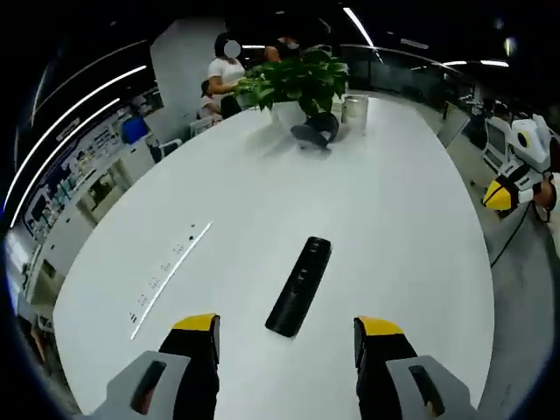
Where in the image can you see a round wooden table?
round wooden table not visible
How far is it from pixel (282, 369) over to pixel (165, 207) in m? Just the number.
0.458
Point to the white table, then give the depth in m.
(394, 201), 0.328 m
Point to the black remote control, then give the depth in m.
(299, 285), 0.236 m
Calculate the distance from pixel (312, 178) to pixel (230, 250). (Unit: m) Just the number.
0.234
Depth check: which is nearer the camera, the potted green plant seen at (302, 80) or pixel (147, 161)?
potted green plant seen at (302, 80)
